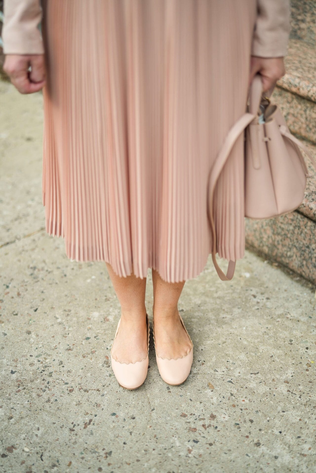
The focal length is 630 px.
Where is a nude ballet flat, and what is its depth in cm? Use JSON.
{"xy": [130, 369], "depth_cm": 140.8}
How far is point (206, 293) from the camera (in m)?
1.685
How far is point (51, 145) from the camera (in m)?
1.249
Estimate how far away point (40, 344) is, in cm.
153.1
